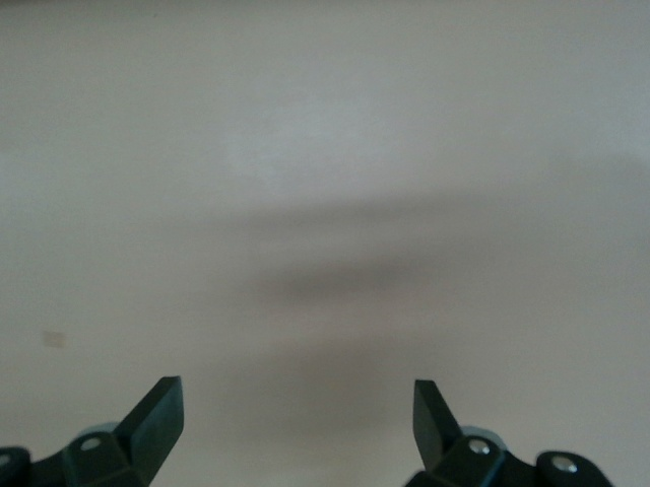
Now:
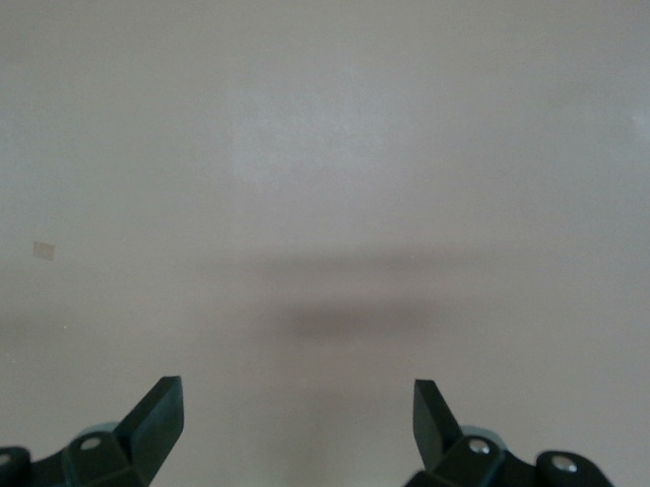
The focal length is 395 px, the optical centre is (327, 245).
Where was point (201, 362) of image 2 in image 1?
[230, 435]
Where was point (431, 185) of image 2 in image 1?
[449, 243]
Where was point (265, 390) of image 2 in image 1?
[296, 455]
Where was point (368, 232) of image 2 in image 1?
[389, 295]
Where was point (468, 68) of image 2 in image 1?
[481, 122]
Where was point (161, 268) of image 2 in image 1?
[181, 347]
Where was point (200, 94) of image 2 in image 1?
[205, 170]
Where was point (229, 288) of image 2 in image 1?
[252, 361]
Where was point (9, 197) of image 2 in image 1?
[15, 290]
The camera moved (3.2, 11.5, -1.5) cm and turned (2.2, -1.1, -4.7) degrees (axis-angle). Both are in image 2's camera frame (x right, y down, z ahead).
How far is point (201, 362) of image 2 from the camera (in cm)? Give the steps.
Same point in image 1: (230, 435)
Lens distortion: small
Without the rotation = (230, 435) rotated by (-2.2, 1.1, 4.7) degrees = (220, 445)
Shift in y = 445 - 362 = 83 px
Pixels from centre = 445 - 245 = 200 px
Depth = (focal length * move down - pixels from centre * move ahead) / shift = (395 * 11.5 - 200 * (-1.5)) / 83 = (4542.5 - (-300)) / 83 = 4842.5 / 83 = 58.3 cm
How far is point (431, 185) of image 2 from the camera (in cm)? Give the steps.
Same point in image 1: (449, 243)
Lens distortion: small
Without the rotation = (449, 243) rotated by (-2.2, 1.1, 4.7) degrees = (457, 269)
Shift in y = 269 - 185 = 84 px
Pixels from centre = 269 - 245 = 24 px
Depth = (focal length * move down - pixels from centre * move ahead) / shift = (395 * 11.5 - 24 * (-1.5)) / 84 = (4542.5 - (-36)) / 84 = 4578.5 / 84 = 54.5 cm
